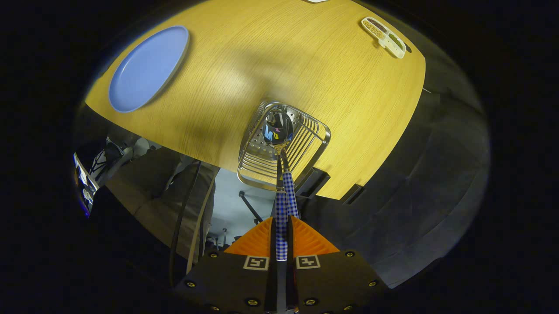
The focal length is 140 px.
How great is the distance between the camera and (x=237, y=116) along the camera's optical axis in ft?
0.68

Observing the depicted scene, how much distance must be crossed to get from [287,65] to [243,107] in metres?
0.10

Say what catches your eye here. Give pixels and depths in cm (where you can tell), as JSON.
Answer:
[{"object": "wire cutlery holder", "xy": [306, 144]}, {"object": "checked-handled spoon", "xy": [279, 131], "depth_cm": 16.8}]

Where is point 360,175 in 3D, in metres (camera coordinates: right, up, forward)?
(0.203, -0.039, 0.329)

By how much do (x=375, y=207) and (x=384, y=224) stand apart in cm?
12.1

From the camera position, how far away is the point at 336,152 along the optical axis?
0.28m

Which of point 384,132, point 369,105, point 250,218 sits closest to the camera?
point 369,105

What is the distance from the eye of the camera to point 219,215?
1.23 m

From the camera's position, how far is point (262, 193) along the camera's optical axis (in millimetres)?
1211

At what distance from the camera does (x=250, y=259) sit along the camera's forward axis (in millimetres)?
64

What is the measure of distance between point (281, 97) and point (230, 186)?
1.05 meters

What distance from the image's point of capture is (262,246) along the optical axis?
85 mm

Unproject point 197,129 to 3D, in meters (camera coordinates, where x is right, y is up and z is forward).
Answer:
(-0.141, 0.063, 0.203)

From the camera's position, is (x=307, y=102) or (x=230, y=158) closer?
(x=307, y=102)

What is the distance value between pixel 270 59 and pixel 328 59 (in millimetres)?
96

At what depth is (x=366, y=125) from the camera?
0.25 metres

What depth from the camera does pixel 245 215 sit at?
1.28 metres

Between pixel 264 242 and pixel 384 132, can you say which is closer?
pixel 264 242
